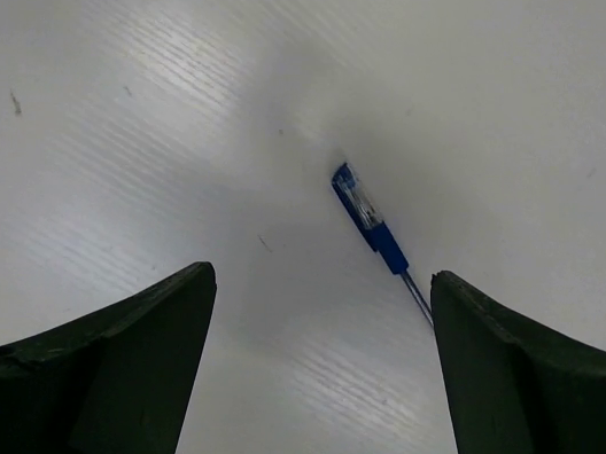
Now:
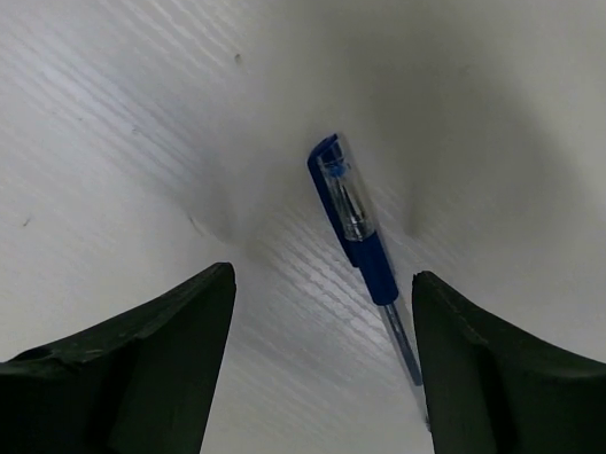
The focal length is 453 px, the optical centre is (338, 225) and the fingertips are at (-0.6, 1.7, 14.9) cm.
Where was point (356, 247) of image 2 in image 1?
[372, 233]
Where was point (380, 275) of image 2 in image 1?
[392, 251]
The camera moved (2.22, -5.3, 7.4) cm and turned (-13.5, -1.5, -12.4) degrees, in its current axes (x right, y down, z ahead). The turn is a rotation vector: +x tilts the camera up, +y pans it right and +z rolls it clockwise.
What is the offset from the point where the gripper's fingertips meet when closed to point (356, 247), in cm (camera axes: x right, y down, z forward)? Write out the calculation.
Same point in image 1: (372, 233)
Lens distortion: small
Corrected for the turn = (372, 233) rotated by (13.5, 1.5, 12.4) degrees = (394, 134)
Shift in y = 134 - 247 = -113 px
Pixels from centre = 134 - 225 = -91 px
Depth = (focal length * move down - pixels from centre * move ahead) / shift = (453 * (-5.3) - (-91) * 7.4) / (-113) = (-2400.9 - (-673.4)) / (-113) = -1727.5 / (-113) = 15.3 cm
Right of the camera = (x - centre x) * depth / focal length = (356 - 338) * 15.3 / 453 = 0.6 cm
Down from the camera = (y - centre y) * depth / focal length = (247 - 225) * 15.3 / 453 = 0.7 cm
Offset = (right, down, depth) - fingertips = (0.6, 0.7, 15.3) - (-0.6, 1.7, 14.9) = (1.2, -1.0, 0.4) cm
Is that point where the fingertips would close? maybe
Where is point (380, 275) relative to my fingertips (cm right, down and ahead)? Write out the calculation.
Same point in image 1: (392, 251)
Lens distortion: small
Corrected for the turn = (392, 251) rotated by (13.5, 1.5, 12.4) degrees = (409, 157)
Shift in y = 157 - 275 = -118 px
Pixels from centre = 157 - 225 = -68 px
Depth = (focal length * move down - pixels from centre * move ahead) / shift = (453 * (-5.3) - (-68) * 7.4) / (-118) = (-2400.9 - (-503.2)) / (-118) = -1897.7 / (-118) = 16.1 cm
Right of the camera = (x - centre x) * depth / focal length = (380 - 338) * 16.1 / 453 = 1.5 cm
Down from the camera = (y - centre y) * depth / focal length = (275 - 225) * 16.1 / 453 = 1.8 cm
Offset = (right, down, depth) - fingertips = (1.5, 1.8, 16.1) - (-0.6, 1.7, 14.9) = (2.1, 0.1, 1.2) cm
Is that point where the fingertips would close? maybe
